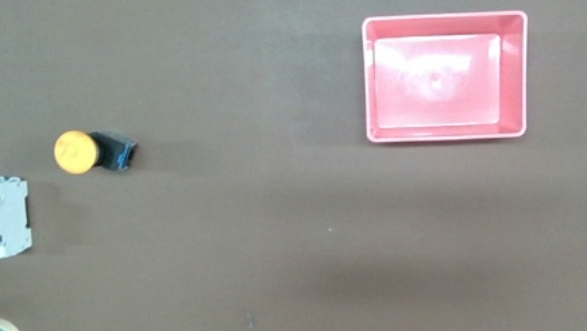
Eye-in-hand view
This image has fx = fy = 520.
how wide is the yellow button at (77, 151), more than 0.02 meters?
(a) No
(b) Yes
b
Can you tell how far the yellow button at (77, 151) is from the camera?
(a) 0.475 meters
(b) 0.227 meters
a
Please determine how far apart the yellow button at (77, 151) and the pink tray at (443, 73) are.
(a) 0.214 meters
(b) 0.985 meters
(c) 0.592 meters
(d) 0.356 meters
d
